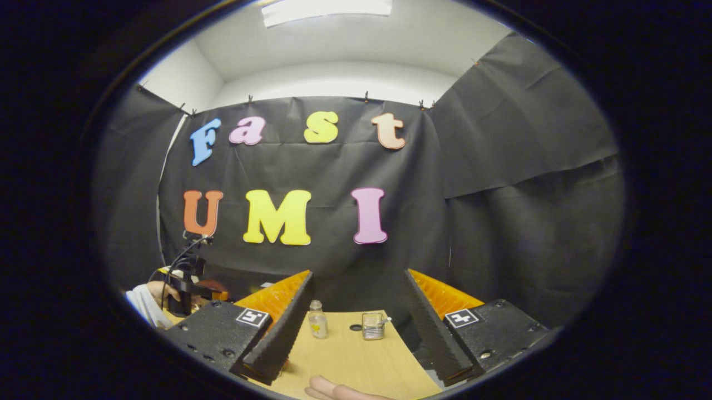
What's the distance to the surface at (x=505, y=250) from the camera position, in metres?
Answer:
About 0.491 metres.
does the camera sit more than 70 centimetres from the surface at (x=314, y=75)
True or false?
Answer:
True
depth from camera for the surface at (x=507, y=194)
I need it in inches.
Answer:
It's about 19.9 inches away.
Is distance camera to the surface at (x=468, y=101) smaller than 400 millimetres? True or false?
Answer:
False
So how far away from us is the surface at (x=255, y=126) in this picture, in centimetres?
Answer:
86.3 centimetres.
